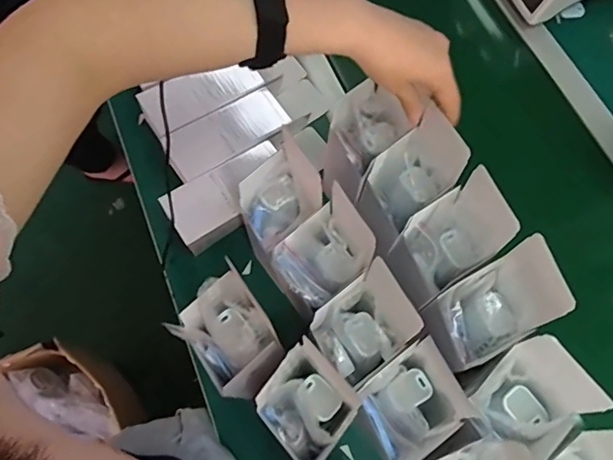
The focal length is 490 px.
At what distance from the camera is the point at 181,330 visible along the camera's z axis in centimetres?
45.3

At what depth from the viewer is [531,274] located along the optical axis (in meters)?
0.44

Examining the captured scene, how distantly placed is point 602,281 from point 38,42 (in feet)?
2.77

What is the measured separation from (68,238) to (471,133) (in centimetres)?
119.9

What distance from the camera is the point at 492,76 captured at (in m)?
0.95

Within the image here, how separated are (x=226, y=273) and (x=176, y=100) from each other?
0.952 ft

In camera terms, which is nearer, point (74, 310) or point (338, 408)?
point (338, 408)

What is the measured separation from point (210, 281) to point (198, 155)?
292 millimetres

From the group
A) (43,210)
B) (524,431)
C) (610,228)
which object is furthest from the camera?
(43,210)

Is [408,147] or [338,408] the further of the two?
[408,147]

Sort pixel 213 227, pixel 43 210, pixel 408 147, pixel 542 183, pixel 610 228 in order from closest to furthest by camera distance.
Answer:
pixel 408 147, pixel 213 227, pixel 610 228, pixel 542 183, pixel 43 210

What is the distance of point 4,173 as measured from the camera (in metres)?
0.27

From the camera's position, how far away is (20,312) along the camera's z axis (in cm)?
145.3

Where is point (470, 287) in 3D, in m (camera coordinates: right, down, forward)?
(0.157, 0.055, 0.469)

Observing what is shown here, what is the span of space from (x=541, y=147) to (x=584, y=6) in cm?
23.3

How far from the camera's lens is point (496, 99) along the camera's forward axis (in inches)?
36.99

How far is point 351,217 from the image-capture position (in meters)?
0.46

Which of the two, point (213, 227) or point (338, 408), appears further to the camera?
point (213, 227)

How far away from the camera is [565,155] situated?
808 millimetres

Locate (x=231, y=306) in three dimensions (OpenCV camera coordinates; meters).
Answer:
(-0.070, 0.072, 0.460)

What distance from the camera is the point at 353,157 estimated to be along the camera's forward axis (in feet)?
1.78

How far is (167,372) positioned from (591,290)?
1103 mm

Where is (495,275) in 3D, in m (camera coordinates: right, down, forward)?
(0.176, 0.042, 0.455)
